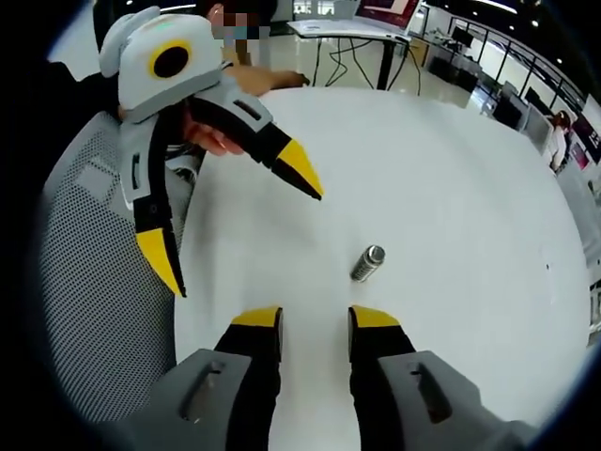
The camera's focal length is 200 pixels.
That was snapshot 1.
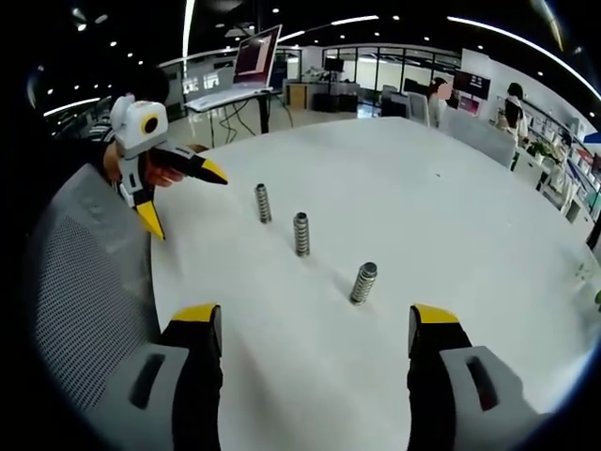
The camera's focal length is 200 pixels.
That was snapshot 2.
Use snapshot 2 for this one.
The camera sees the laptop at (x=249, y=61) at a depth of 572 millimeters.
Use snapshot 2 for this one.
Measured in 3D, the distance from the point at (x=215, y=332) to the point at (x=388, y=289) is 184 millimeters.
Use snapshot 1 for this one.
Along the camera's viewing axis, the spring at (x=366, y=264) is 137 millimeters out.
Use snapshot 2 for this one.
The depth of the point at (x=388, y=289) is 198 millimeters.
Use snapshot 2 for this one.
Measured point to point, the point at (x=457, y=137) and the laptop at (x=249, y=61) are 1062 millimeters apart.
